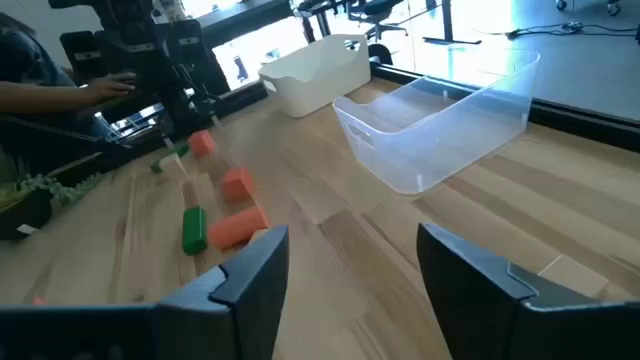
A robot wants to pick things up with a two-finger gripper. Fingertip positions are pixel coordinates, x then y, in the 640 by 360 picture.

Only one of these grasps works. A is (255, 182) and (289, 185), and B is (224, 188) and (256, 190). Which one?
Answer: B

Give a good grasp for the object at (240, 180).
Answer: [[222, 192], [257, 184]]

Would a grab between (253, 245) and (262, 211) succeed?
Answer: Yes

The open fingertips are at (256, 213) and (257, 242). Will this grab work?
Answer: Yes

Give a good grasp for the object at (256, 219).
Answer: [[210, 244], [271, 215]]

